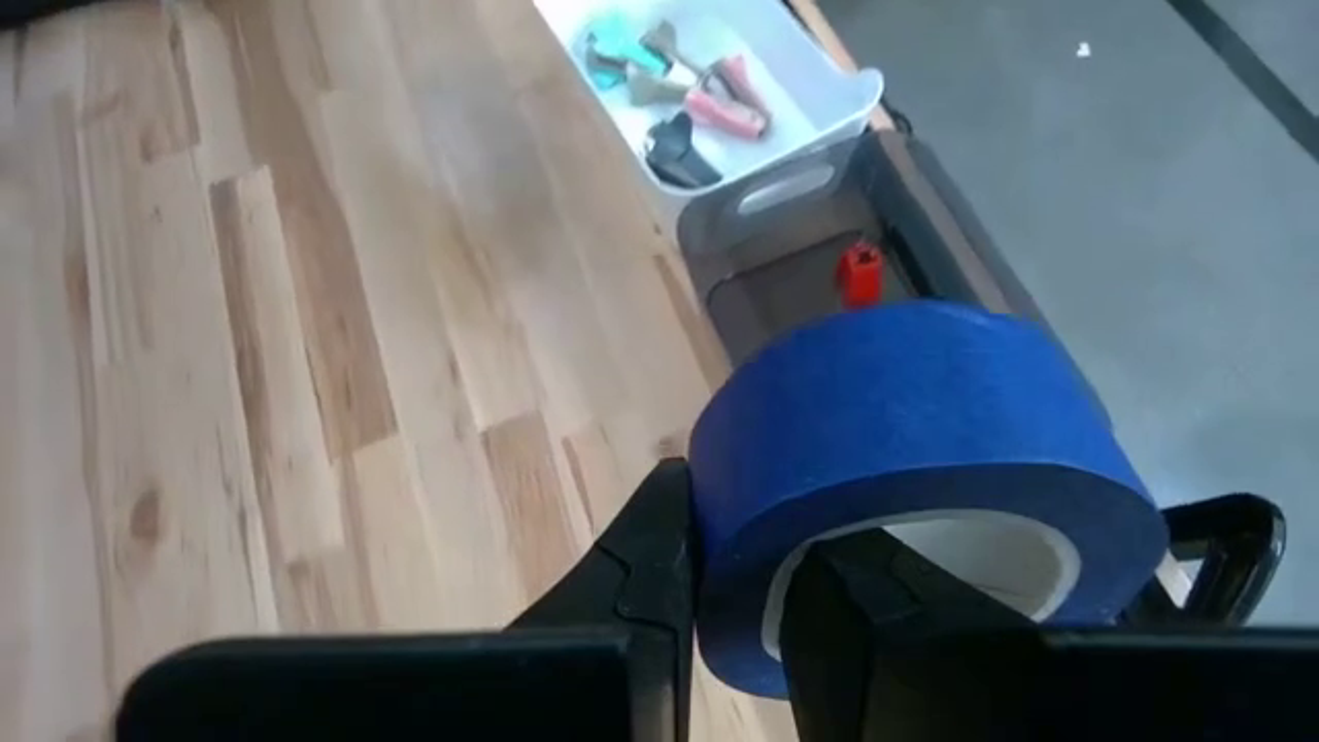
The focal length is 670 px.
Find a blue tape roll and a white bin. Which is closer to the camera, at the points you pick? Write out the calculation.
Blue tape roll: pixel (918, 411), depth ≈ 7.4 cm
White bin: pixel (821, 99), depth ≈ 41.5 cm
Comparison: 7.4 < 41.5
Answer: blue tape roll
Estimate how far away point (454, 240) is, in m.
0.43
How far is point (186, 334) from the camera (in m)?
0.42
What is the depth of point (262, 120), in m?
0.48
